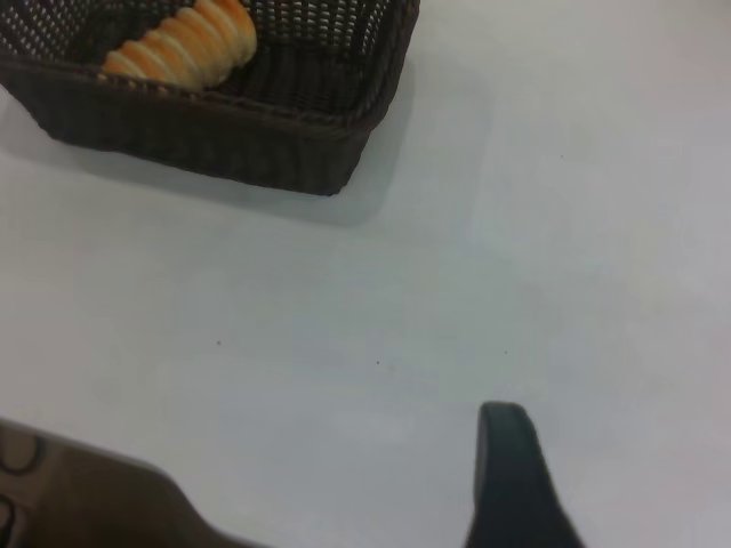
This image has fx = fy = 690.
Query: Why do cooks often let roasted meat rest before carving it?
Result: Resting helps the meat keep more of its juices when it is cut.
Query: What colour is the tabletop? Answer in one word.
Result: White
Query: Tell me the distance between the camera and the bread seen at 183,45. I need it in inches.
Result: 19.4 inches
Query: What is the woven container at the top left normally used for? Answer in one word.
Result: Holding
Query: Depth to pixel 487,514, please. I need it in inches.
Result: 3.5 inches
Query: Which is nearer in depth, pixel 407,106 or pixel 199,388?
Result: Pixel 199,388
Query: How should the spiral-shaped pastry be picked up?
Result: Grip it gently around the middle so that it isn't crushed if it's soft.
